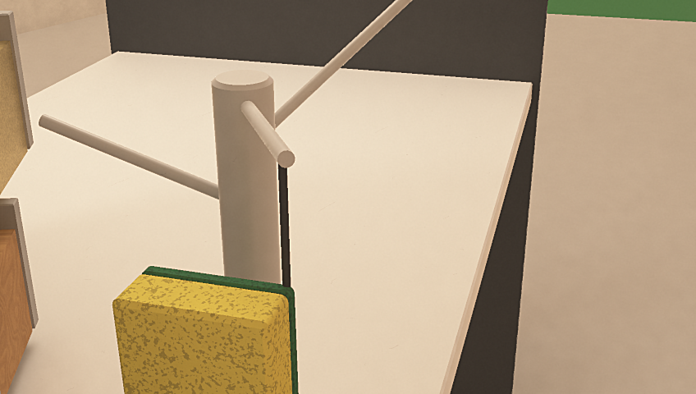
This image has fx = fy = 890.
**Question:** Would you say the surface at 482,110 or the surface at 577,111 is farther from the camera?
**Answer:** the surface at 577,111

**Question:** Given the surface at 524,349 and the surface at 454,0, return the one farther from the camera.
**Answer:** the surface at 524,349

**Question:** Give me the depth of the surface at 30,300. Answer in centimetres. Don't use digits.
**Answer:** sixty-four centimetres

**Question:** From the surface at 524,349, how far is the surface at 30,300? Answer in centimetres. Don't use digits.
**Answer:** one hundred twenty-eight centimetres

